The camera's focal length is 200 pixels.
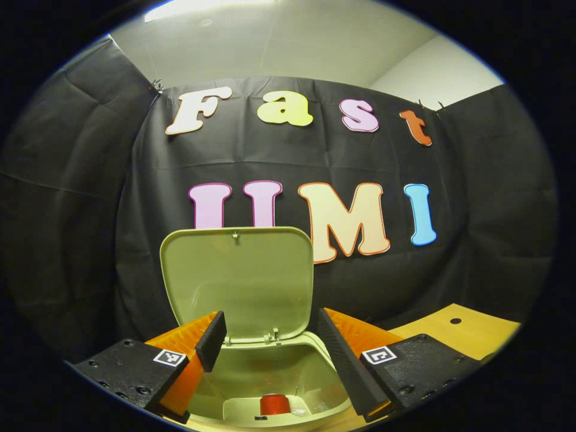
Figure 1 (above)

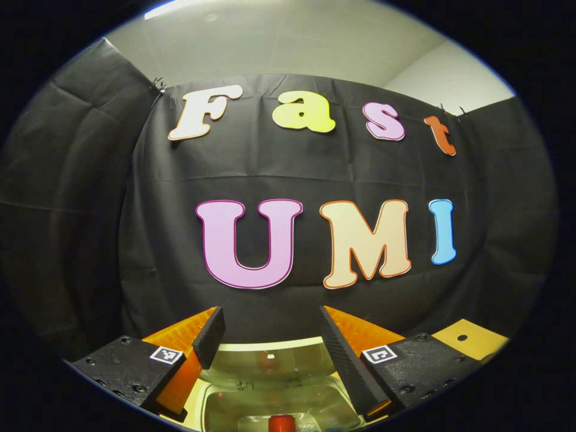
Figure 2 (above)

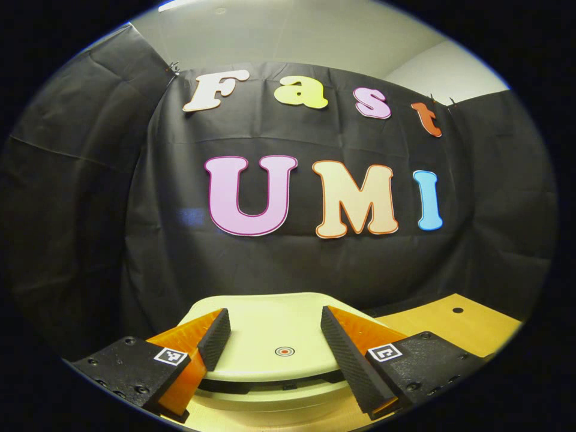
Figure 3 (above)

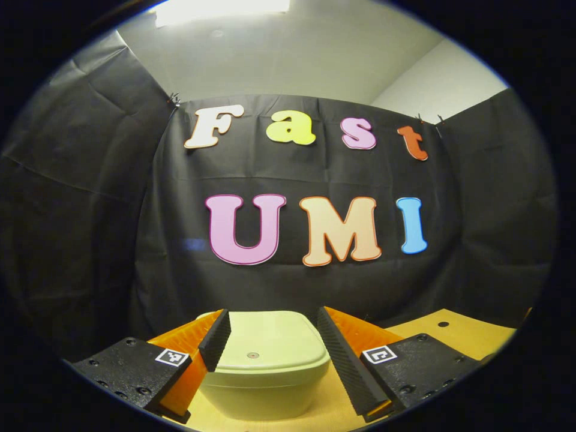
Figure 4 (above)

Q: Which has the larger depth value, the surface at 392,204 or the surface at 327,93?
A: The surface at 327,93, it's more distant.
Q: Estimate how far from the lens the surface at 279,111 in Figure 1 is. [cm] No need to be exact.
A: The surface at 279,111 in Figure 1 sits about 65 cm away.
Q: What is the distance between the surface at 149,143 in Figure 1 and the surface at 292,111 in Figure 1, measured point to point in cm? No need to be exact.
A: That's roughly 60 cm.
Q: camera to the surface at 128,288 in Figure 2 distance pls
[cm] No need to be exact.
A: It's roughly 44 cm from the lens.
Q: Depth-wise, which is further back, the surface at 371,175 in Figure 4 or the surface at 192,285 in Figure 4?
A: The surface at 371,175 in Figure 4 is the more distant one.
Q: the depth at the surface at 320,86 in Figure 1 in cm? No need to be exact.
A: About 70 cm from the camera.
